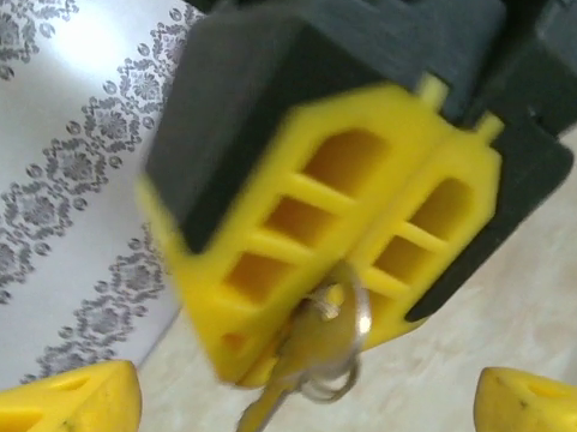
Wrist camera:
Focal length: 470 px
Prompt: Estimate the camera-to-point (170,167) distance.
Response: ~72 mm

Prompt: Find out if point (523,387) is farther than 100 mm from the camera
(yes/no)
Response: no

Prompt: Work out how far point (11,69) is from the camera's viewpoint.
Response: ~467 mm

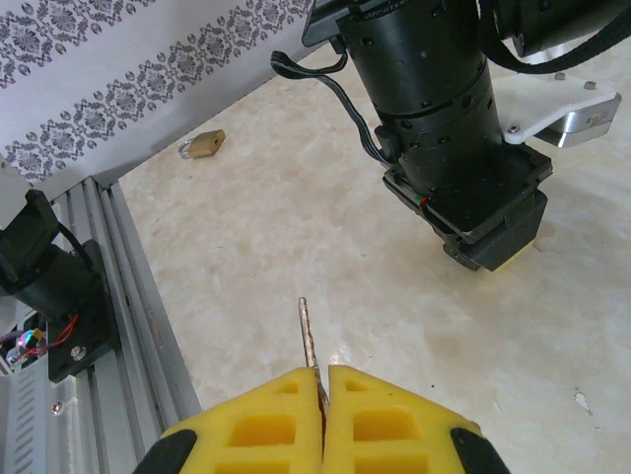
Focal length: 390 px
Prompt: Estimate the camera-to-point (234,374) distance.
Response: ~301 mm

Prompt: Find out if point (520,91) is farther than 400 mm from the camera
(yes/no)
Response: no

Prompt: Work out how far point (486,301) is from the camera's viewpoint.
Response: ~267 mm

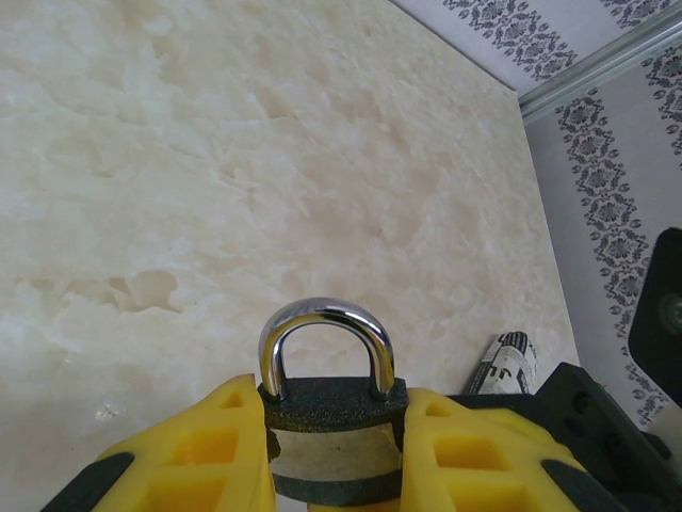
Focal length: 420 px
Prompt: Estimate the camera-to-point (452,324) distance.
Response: ~433 mm

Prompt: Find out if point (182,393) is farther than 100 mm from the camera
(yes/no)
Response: yes

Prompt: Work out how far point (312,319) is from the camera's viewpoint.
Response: ~81 mm

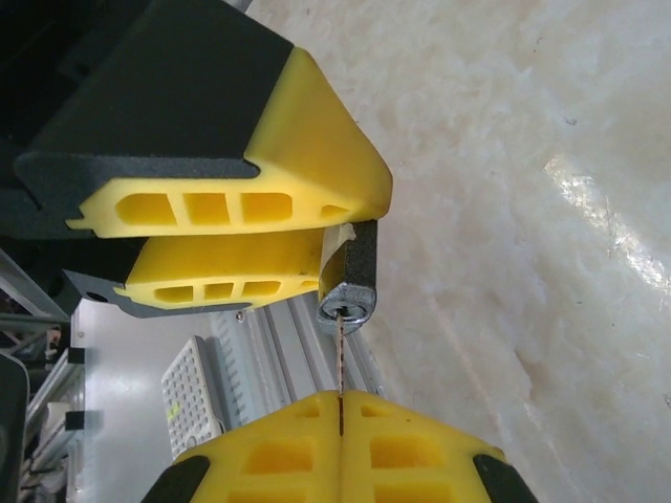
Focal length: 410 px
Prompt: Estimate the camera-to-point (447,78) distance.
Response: ~273 mm

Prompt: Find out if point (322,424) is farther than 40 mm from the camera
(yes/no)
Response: yes

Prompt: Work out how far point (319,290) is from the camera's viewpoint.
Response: ~100 mm

